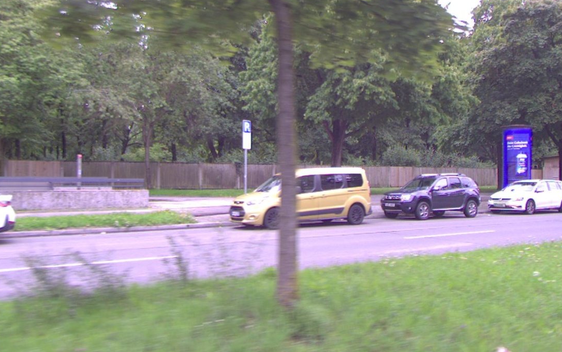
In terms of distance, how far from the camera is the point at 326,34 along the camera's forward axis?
492 centimetres

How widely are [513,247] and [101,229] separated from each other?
410 inches

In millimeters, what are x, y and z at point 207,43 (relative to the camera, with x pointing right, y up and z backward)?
(-772, 1338, -5309)

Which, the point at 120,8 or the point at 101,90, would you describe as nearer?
the point at 120,8

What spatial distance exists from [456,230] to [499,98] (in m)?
20.6

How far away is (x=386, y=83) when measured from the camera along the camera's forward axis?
23.0 metres

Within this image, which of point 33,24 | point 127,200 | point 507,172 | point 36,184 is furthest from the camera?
point 507,172

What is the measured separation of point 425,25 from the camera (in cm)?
367

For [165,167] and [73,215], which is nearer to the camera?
[73,215]

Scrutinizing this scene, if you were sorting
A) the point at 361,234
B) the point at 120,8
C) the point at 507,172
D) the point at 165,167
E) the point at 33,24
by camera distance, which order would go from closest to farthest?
the point at 120,8
the point at 33,24
the point at 361,234
the point at 507,172
the point at 165,167

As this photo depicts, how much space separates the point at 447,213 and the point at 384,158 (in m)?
29.2

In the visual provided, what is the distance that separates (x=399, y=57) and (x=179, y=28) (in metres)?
2.01

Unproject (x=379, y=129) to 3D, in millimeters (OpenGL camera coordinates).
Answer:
(13163, 6027, -68740)

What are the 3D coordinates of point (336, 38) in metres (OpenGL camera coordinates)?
(0.55, 1.29, -4.99)

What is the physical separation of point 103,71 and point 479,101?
22.6 m

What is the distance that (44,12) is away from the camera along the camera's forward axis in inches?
154

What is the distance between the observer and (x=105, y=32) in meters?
3.55

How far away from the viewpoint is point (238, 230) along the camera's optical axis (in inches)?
525

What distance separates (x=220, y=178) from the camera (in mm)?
37190

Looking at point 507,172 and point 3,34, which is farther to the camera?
point 507,172

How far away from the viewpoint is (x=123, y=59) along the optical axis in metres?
27.3

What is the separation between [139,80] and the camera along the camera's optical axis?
1004 inches

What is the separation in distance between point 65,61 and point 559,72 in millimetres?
27025
